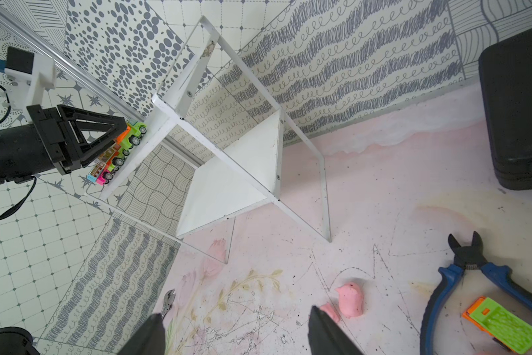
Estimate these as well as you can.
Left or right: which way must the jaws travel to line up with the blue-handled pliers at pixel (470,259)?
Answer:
For the blue-handled pliers at pixel (470,259), it's right.
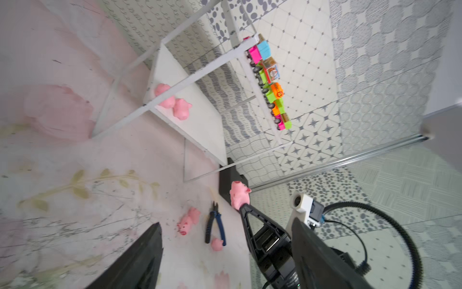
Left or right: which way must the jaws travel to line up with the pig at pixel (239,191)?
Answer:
For the pig at pixel (239,191), it's right.
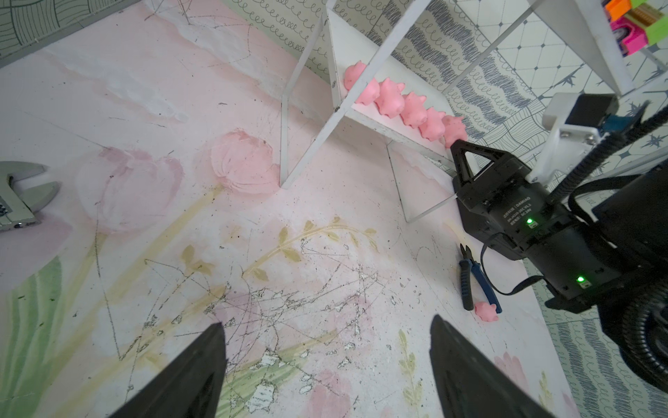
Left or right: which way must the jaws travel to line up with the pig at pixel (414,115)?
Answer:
For the pig at pixel (414,115), it's right.
